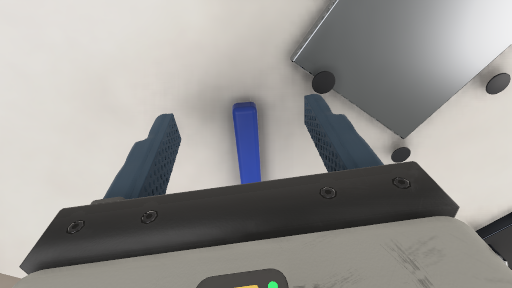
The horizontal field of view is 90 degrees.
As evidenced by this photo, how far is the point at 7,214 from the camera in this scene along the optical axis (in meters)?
0.236

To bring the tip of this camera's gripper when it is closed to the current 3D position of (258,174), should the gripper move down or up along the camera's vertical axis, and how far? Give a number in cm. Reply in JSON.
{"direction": "down", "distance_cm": 4.2}

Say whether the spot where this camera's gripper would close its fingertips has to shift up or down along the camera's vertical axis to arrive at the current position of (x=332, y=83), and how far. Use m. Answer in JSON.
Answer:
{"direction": "up", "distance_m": 0.024}

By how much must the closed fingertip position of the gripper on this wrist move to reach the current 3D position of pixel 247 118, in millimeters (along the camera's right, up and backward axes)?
(4, 1, -19)

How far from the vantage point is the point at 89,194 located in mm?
229

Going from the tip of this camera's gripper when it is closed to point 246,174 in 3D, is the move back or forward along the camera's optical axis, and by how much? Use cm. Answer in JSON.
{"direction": "forward", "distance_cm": 4.8}

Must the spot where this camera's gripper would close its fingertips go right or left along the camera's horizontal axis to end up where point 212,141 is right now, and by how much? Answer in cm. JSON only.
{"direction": "left", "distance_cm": 2.6}

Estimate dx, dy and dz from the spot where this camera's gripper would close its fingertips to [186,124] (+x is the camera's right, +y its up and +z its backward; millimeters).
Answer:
(-44, -2, -34)

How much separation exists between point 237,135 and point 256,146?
0.058 feet

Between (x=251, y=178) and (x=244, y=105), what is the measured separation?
0.213 ft

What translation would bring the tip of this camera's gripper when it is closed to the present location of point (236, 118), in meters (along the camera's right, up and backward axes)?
(-0.004, 0.001, -0.018)

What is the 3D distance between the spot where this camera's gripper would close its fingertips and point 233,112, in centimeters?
1.9

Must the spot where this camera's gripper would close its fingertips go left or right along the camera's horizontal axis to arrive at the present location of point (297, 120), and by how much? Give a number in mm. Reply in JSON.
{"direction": "right", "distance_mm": 42}

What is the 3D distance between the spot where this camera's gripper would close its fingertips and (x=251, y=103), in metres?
0.025

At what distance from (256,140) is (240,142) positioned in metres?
0.012

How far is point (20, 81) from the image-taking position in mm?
169

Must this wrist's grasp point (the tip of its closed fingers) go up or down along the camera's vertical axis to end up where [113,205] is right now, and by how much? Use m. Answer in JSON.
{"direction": "down", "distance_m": 0.035}

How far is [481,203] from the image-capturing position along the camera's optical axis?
0.277 metres

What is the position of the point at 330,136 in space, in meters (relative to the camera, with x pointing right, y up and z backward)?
(0.034, 0.003, -0.117)

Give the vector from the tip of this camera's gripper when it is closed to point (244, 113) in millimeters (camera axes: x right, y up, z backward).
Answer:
(2, 5, -16)
